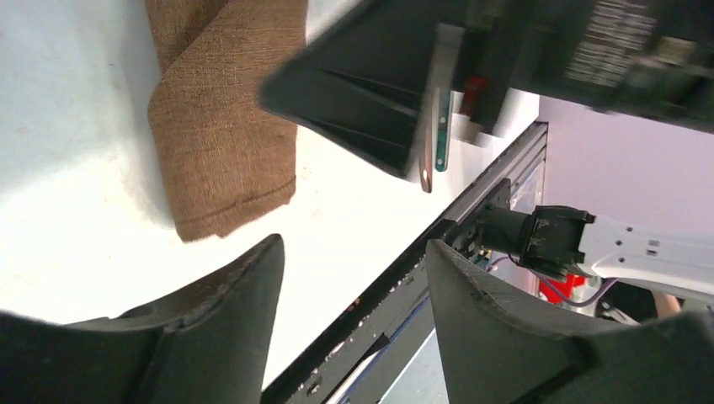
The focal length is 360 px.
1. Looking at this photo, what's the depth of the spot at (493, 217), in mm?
508 mm.
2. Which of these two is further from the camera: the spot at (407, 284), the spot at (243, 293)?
The spot at (407, 284).
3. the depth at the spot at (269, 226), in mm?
254 mm.
